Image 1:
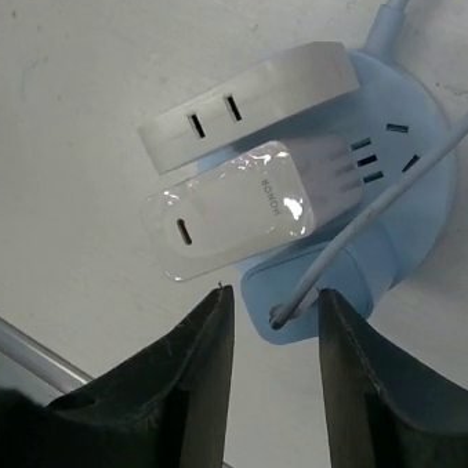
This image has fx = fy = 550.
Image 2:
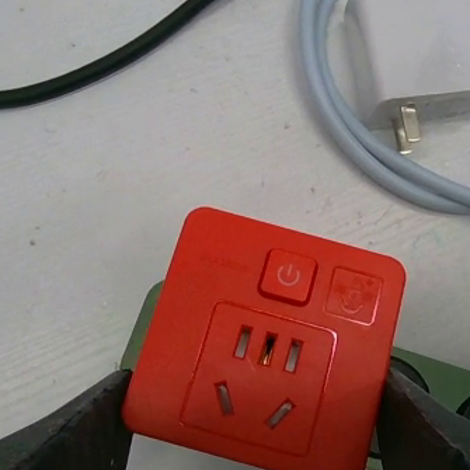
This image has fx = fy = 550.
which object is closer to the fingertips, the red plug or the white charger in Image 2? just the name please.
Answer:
the red plug
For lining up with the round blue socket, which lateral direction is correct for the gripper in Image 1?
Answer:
right
